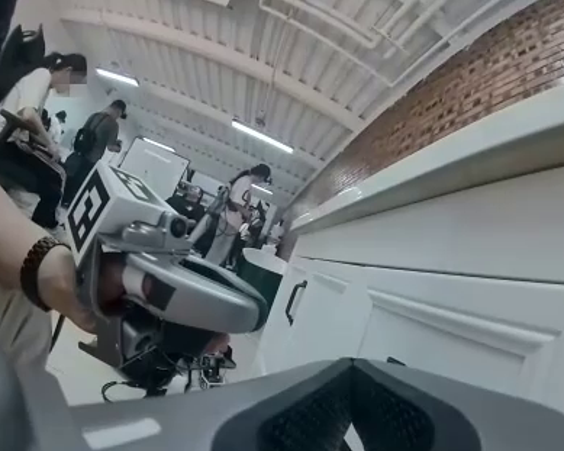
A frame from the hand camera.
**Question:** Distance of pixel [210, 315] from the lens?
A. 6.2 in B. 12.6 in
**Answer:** A

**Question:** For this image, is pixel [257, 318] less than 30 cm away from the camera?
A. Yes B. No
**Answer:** A

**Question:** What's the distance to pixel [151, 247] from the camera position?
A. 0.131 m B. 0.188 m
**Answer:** B

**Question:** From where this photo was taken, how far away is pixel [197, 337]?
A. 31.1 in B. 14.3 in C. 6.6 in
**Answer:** C

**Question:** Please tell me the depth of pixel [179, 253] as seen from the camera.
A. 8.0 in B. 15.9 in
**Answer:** A

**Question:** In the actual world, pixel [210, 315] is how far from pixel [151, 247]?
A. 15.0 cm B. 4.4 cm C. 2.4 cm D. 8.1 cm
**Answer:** D

